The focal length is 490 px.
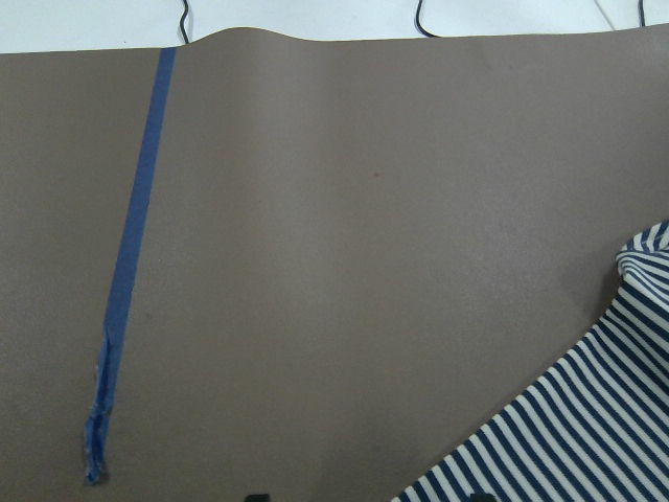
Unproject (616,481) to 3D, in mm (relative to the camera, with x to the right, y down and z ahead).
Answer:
(101, 82, 174)

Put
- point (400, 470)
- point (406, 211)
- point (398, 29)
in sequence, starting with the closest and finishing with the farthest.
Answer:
point (400, 470) < point (406, 211) < point (398, 29)

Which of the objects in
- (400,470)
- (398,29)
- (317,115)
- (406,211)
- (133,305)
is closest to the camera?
(400,470)

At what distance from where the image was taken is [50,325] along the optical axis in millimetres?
208

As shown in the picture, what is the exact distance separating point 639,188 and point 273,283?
0.636 feet

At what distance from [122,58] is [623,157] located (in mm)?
303

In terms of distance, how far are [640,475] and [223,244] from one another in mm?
193

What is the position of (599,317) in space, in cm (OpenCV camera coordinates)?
(11.5, 2.8, 21.2)

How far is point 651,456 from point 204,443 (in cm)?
16.6

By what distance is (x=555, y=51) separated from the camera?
0.31 metres

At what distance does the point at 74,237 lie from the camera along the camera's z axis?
0.764ft

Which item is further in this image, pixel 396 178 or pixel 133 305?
pixel 396 178

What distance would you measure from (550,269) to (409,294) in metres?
0.07

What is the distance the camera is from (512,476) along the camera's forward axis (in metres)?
0.18

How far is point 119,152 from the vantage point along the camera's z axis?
263 mm

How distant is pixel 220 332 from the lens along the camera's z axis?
0.677 feet

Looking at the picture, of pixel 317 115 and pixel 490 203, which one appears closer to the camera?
pixel 490 203

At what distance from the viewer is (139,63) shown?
0.30m

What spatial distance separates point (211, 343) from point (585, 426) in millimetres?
151

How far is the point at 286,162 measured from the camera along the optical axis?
0.26m

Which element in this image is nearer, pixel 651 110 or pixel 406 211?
pixel 406 211

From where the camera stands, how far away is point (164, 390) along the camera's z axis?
193mm

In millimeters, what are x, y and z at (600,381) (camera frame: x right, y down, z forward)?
(107, 51, 195)
